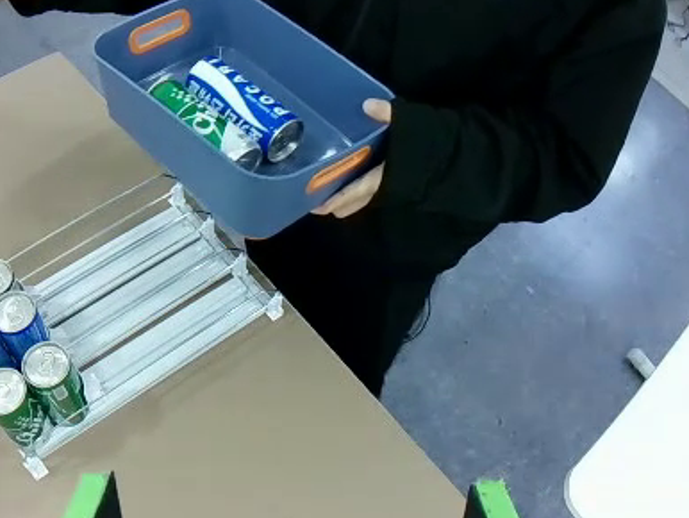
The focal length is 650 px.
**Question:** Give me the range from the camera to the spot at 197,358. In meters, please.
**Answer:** Close to 0.783 m.

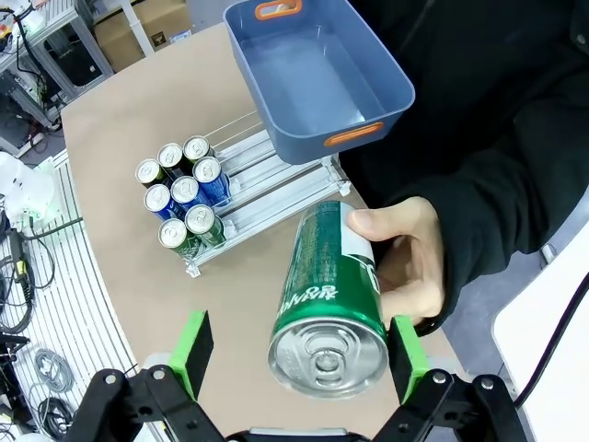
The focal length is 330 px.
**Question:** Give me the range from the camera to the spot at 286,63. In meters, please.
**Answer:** Close to 0.494 m.

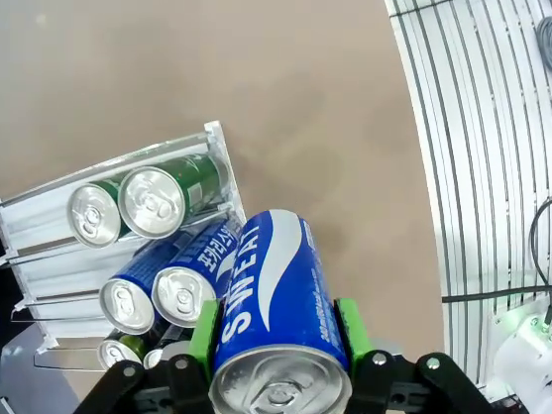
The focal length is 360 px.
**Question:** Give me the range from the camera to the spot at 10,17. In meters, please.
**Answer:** Close to 0.347 m.

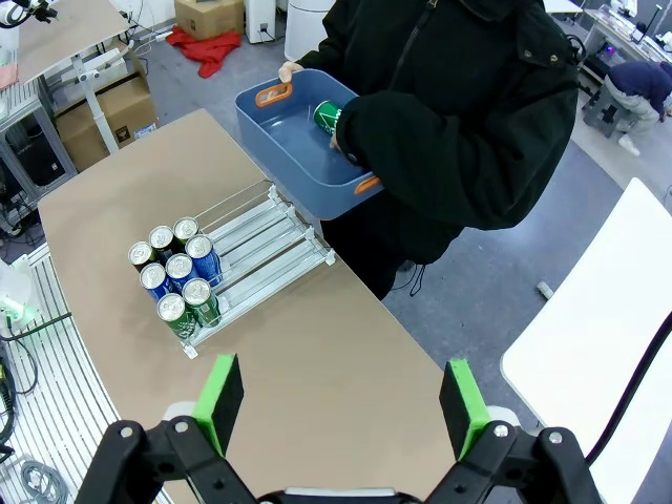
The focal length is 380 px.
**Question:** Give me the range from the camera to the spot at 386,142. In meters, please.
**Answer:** Close to 0.558 m.

